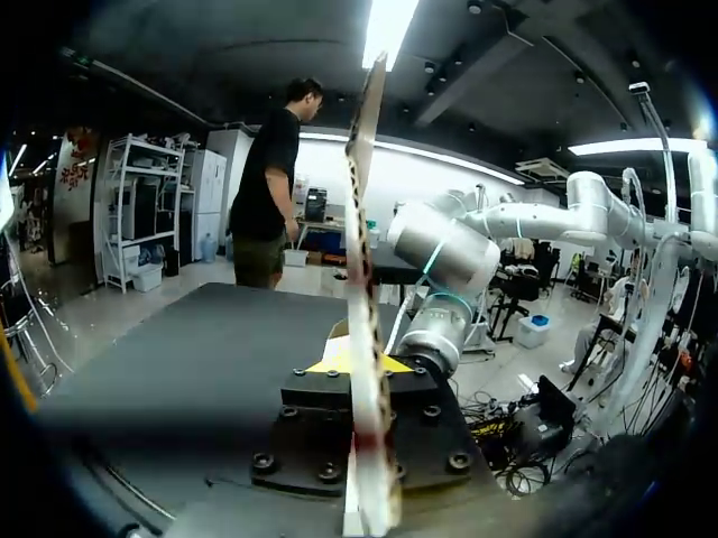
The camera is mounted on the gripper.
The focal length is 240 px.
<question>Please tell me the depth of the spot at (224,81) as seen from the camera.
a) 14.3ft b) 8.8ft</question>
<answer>b</answer>
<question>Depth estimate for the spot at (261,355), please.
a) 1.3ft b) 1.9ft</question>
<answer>a</answer>
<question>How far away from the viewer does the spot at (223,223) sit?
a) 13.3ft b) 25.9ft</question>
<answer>a</answer>
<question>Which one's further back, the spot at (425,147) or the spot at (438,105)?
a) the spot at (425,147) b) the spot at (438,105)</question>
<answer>a</answer>
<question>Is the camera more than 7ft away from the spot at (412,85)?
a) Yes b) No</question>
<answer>a</answer>
